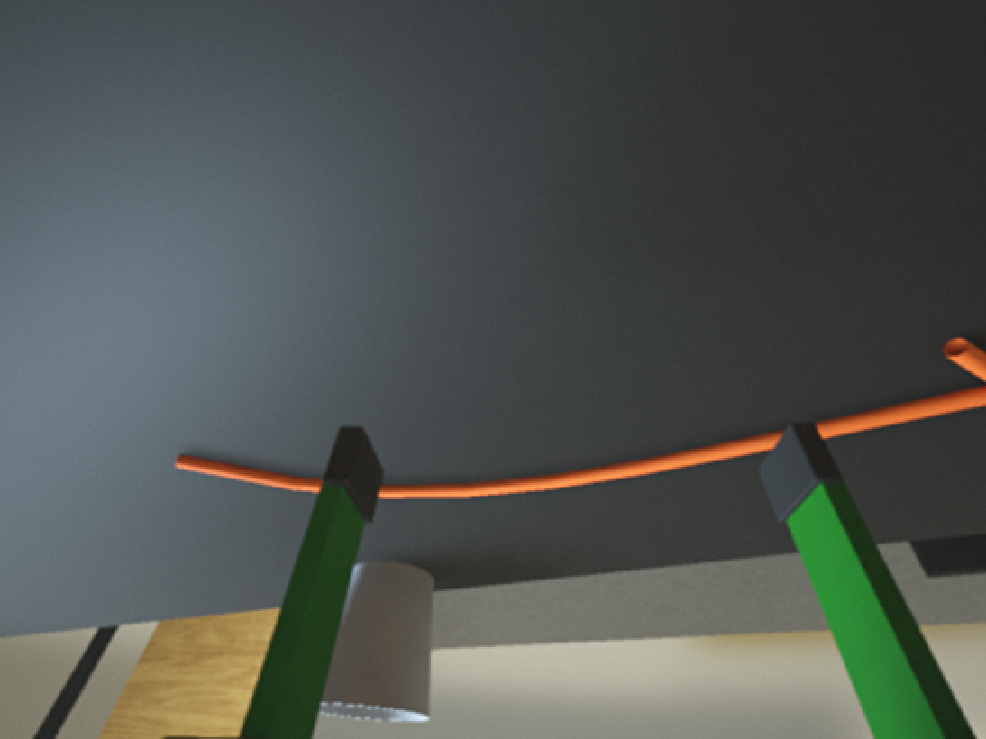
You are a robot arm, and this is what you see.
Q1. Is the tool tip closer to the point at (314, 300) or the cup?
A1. point at (314, 300)

